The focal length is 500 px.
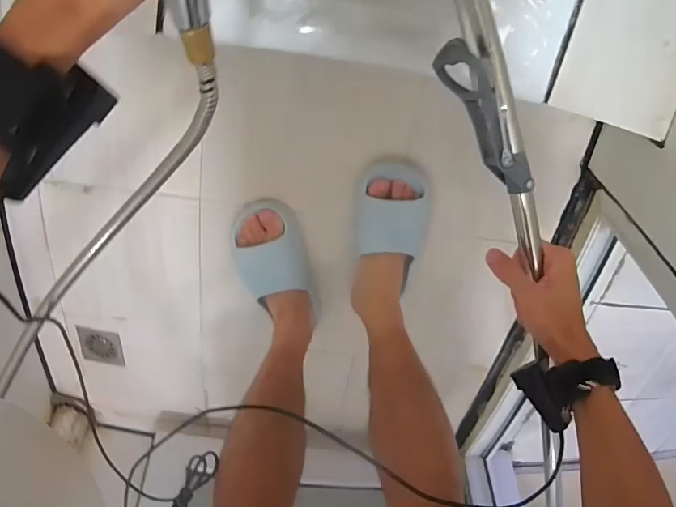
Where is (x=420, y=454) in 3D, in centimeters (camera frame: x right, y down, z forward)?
(9.0, 22.3, 51.4)

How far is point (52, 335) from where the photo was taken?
0.89 m

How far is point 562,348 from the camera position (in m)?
0.39

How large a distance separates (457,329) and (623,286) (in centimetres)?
33.0

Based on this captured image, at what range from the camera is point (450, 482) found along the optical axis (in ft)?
1.57

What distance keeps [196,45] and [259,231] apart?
455 millimetres

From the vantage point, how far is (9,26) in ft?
0.48

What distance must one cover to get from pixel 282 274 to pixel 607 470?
584 millimetres

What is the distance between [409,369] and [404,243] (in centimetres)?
20.1

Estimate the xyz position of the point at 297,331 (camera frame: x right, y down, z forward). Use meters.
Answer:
(-0.060, 0.114, 0.725)

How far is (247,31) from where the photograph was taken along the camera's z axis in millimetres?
467

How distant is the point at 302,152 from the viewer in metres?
0.69

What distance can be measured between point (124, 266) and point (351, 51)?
554 mm

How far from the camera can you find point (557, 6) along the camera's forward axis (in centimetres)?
44.4

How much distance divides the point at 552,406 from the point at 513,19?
1.326 ft

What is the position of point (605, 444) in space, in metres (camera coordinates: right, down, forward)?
(0.208, 0.152, 0.329)

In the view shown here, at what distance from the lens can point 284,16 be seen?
1.486 feet

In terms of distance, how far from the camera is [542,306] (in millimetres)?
406
